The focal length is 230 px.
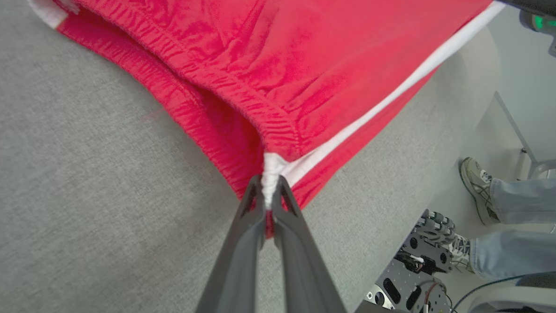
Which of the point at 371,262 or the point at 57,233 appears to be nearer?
the point at 57,233

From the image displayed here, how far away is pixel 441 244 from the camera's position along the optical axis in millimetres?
522

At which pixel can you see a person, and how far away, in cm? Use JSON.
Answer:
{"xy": [527, 202], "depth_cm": 75.1}

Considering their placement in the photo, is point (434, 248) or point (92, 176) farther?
point (434, 248)

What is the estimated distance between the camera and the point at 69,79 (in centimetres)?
13.2

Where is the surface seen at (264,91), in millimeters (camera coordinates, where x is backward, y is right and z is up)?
(-164, -10, 46)

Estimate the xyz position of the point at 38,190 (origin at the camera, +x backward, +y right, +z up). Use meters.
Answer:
(-0.113, -0.126, -0.018)

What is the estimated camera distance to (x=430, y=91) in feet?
1.01

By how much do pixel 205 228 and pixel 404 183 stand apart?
210 mm

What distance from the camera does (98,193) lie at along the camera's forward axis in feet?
0.41

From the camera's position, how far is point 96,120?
13.2cm

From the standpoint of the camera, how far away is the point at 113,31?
0.482ft

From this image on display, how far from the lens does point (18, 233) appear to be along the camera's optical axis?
0.10 meters

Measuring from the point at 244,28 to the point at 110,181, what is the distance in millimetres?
142

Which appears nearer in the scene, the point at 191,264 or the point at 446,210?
the point at 191,264

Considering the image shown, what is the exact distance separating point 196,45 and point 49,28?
0.293ft

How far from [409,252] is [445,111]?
32.0 cm

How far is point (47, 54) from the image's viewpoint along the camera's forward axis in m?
0.13
